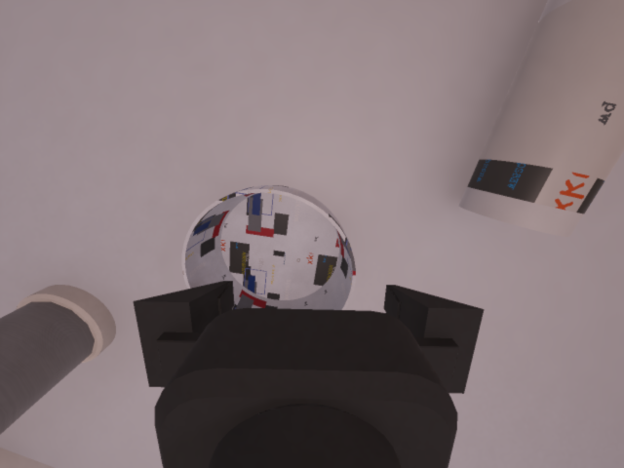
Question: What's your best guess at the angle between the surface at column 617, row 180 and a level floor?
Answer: ~0°

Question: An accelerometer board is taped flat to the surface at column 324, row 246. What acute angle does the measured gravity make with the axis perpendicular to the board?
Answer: ~0°

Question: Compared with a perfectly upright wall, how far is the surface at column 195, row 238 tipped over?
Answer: ~2°

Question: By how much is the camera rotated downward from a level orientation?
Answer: ~70°

